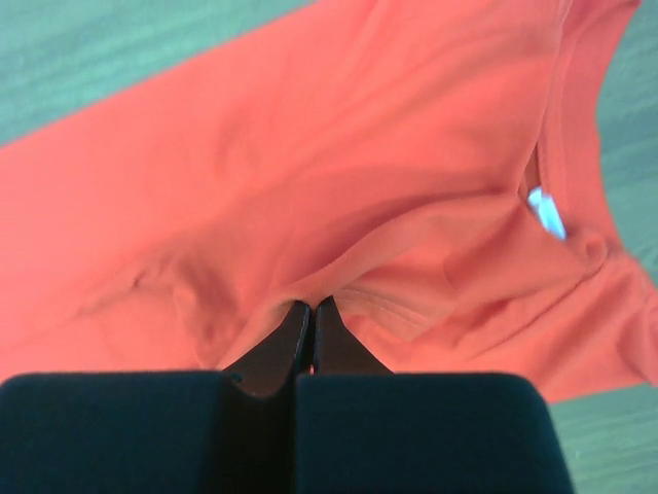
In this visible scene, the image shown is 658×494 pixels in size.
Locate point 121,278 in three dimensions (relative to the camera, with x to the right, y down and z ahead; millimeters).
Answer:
(-112, 15, 216)

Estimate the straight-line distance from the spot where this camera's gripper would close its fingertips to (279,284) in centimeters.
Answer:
6.5

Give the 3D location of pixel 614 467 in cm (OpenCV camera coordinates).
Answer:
(16.8, 12.9, 23.8)

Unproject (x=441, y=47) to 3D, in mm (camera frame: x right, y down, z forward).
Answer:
(49, -89, 179)

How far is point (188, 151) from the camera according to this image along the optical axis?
7.76 inches

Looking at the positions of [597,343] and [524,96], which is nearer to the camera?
[524,96]

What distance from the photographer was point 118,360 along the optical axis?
0.229 metres

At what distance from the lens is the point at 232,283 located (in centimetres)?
21.5

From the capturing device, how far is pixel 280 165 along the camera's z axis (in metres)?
0.198

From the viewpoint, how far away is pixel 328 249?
0.669 feet

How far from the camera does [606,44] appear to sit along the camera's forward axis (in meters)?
0.179

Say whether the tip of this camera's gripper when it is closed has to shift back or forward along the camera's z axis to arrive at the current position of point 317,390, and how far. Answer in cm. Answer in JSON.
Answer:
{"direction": "back", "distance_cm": 11.6}

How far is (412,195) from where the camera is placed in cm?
19.5

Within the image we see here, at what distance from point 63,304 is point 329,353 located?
0.645ft

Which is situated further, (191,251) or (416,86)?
(191,251)

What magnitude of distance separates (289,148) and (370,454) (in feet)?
0.586

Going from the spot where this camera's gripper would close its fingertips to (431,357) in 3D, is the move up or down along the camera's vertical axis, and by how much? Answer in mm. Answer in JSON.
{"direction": "down", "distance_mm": 38}

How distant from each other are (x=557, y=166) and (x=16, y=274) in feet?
0.927

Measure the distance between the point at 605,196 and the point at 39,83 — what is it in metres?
0.277

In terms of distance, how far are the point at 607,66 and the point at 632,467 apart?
0.225 meters

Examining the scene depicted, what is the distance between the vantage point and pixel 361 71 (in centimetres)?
18.5

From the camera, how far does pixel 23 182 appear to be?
204 mm

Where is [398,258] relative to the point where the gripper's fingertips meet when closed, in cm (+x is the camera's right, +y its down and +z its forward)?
(3.7, -1.5, 4.6)

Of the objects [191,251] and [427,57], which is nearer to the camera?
[427,57]

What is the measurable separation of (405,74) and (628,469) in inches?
10.19
